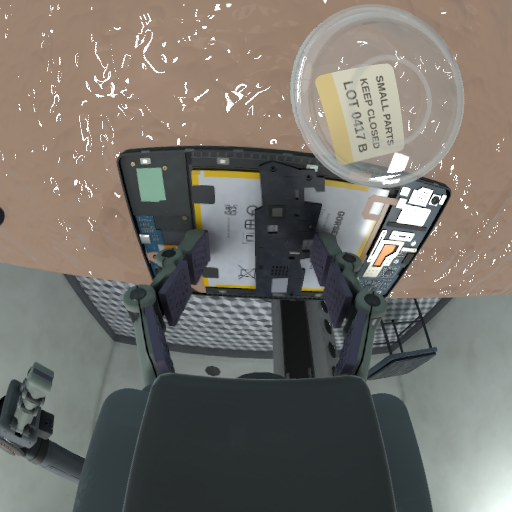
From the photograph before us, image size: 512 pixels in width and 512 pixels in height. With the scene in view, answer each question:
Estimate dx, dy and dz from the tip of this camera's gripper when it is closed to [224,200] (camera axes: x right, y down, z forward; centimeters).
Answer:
(-1.8, -3.1, -1.0)

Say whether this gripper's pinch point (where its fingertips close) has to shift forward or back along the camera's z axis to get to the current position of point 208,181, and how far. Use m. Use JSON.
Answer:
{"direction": "back", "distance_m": 0.019}

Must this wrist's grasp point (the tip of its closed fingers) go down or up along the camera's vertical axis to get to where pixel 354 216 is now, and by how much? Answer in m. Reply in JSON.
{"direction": "up", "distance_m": 0.024}

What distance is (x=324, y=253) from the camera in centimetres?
12.7

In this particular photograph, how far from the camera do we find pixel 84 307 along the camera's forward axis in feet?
5.036

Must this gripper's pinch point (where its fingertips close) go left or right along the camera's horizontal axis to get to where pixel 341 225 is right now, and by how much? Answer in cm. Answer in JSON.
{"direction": "right", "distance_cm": 5.3}

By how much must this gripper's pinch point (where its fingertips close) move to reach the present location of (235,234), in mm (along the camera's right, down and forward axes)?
(-13, -13, 7)

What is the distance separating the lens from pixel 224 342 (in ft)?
6.669

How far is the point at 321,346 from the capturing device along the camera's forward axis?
2.236 ft

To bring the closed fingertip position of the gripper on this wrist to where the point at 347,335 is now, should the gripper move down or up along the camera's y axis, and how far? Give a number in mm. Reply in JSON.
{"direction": "down", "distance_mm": 34}

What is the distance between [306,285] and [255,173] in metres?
0.102

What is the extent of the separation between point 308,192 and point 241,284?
0.090 m

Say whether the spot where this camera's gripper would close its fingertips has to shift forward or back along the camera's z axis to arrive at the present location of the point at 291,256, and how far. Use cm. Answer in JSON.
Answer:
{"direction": "forward", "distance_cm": 2.1}

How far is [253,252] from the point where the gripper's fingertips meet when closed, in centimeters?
1.9

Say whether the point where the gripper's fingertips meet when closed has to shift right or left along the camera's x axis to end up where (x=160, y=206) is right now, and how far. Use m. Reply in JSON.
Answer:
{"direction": "left", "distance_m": 0.058}

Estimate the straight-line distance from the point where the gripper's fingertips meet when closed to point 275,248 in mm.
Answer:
17

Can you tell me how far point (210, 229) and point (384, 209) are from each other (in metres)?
0.110

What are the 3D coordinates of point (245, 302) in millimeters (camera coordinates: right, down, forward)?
(-70, 309, 1559)

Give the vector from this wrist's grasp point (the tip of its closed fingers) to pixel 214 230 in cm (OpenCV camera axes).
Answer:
(-2.6, -1.6, 0.5)

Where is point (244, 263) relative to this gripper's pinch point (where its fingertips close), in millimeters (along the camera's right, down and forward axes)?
(-9, 5, 26)
